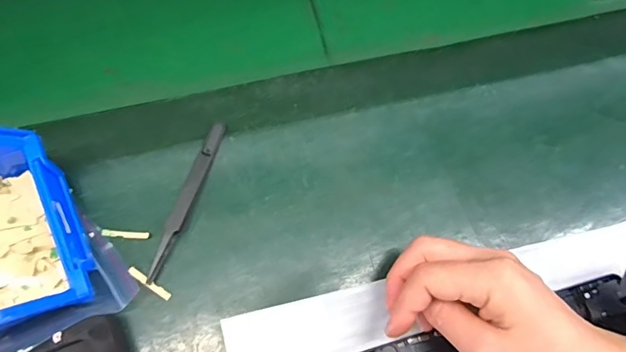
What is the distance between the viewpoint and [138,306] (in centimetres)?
28.0

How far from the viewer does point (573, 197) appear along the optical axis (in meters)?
0.33

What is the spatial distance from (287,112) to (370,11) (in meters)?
0.13

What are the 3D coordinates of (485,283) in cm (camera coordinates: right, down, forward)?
(8.7, 5.4, 23.2)

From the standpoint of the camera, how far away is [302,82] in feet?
1.11

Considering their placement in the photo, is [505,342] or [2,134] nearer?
[505,342]

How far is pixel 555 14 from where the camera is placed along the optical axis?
1.278ft

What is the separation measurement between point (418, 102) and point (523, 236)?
121 millimetres

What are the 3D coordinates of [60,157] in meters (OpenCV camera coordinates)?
(-0.167, -0.012, 0.304)

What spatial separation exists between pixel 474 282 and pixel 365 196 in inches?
4.11

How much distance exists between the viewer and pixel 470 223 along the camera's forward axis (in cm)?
31.7

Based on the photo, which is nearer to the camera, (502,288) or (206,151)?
(502,288)

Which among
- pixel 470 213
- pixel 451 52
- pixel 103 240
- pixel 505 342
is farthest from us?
pixel 451 52

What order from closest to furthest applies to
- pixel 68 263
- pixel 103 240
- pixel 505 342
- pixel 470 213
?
pixel 505 342
pixel 68 263
pixel 103 240
pixel 470 213

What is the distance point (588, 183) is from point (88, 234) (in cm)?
34.8

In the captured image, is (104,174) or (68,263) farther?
(104,174)

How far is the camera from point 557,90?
1.168 feet

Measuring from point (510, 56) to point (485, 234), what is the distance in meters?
0.15

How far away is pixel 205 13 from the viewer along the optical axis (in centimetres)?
38.9

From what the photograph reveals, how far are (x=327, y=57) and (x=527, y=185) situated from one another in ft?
0.58

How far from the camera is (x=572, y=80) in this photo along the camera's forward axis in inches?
14.15

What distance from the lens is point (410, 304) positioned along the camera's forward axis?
24.6 centimetres

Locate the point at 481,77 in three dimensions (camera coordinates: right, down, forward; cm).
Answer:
(13.0, -7.6, 35.3)
